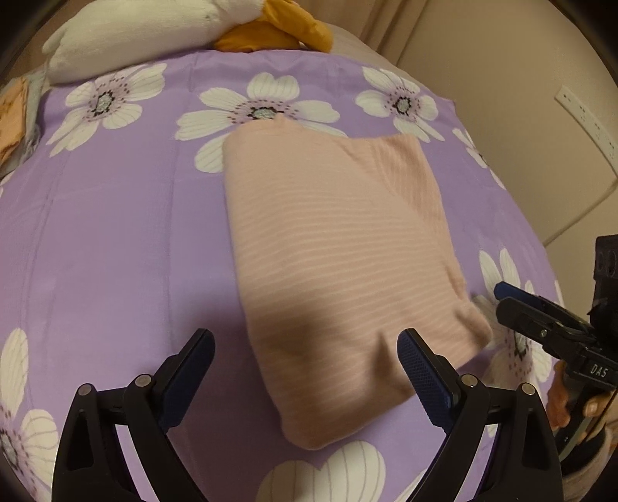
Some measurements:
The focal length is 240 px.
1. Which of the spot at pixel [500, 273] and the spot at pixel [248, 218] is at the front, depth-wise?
the spot at pixel [248, 218]
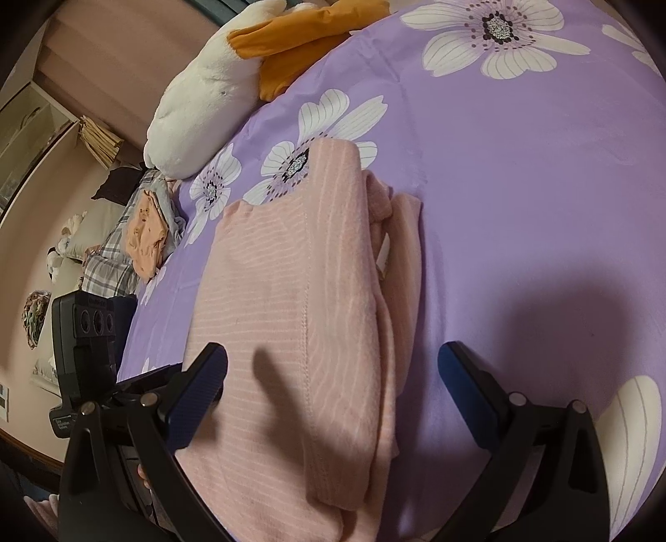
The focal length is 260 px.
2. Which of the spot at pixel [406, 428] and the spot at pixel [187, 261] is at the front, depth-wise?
the spot at pixel [406, 428]
